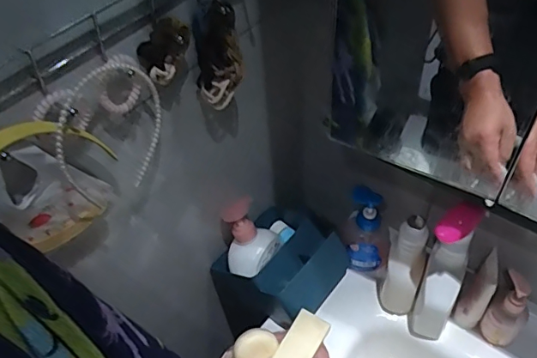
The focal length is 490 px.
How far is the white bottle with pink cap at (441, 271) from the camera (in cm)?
67.4
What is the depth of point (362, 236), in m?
0.74
